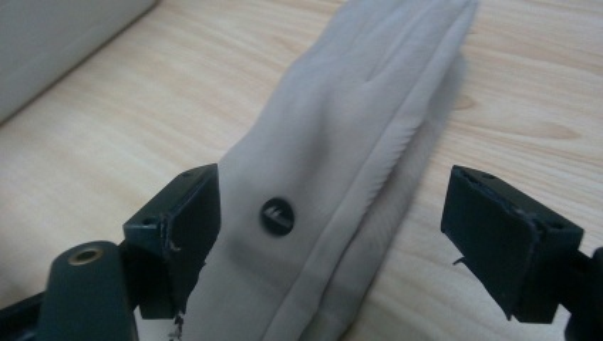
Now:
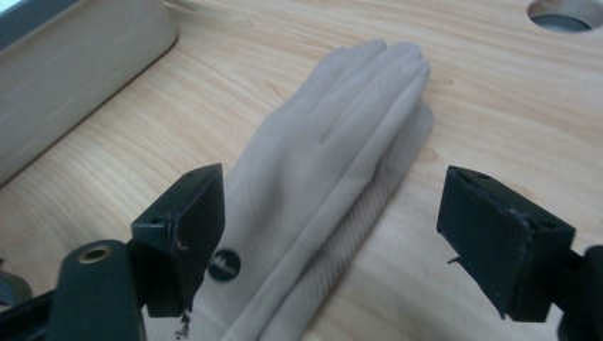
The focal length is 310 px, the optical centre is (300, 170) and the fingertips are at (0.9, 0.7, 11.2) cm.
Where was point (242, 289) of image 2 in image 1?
[298, 245]
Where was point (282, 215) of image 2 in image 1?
[330, 162]
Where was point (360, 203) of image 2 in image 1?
[409, 149]
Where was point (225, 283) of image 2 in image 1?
[281, 237]
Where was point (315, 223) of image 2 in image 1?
[367, 170]
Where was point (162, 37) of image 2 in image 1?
out of view
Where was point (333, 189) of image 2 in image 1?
[384, 132]
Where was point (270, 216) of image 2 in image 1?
[317, 164]
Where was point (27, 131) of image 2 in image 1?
out of view
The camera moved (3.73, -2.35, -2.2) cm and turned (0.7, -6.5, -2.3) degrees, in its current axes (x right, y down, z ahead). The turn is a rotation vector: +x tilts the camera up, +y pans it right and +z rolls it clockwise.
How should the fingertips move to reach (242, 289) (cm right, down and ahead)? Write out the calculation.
Same point in image 1: (298, 245)
Lens distortion: small
With the camera's turn undone = (298, 245) rotated by (-0.7, 6.5, 2.3) degrees = (330, 250)
Disparity in x = 330 - 242 = 88 px
Pixels from centre = 330 - 300 = 30 px
Depth = (focal length × move right - pixels from centre × move ahead) / disparity = (310 × 3.73 - 30 × (-2.2)) / 88 = (1156.3 - (-66)) / 88 = 1222.3 / 88 = 13.9 cm
Right of the camera = (x - centre x) × depth / focal length = (242 - 300) × 13.9 / 310 = -2.6 cm
Down from the camera = (y - centre y) × depth / focal length = (289 - 170) × 13.9 / 310 = 5.3 cm
From the fingertips = (right, down, depth) - fingertips = (-2.6, 5.3, 13.9) - (0.9, 0.7, 11.2) = (-3.5, 4.6, 2.7) cm
Would closing now pinch that exact spot? no
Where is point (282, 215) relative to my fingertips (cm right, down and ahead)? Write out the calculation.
Same point in image 1: (330, 162)
Lens distortion: small
With the camera's turn undone = (330, 162) rotated by (-0.7, 6.5, 2.3) degrees = (366, 168)
Disparity in x = 366 - 282 = 84 px
Pixels from centre = 366 - 300 = 66 px
Depth = (focal length × move right - pixels from centre × move ahead) / disparity = (310 × 3.73 - 66 × (-2.2)) / 84 = (1156.3 - (-145.2)) / 84 = 1301.5 / 84 = 15.5 cm
Right of the camera = (x - centre x) × depth / focal length = (282 - 300) × 15.5 / 310 = -0.9 cm
Down from the camera = (y - centre y) × depth / focal length = (215 - 170) × 15.5 / 310 = 2.2 cm
From the fingertips = (right, down, depth) - fingertips = (-0.9, 2.2, 15.5) - (0.9, 0.7, 11.2) = (-1.8, 1.5, 4.3) cm
Would closing now pinch that exact spot? no
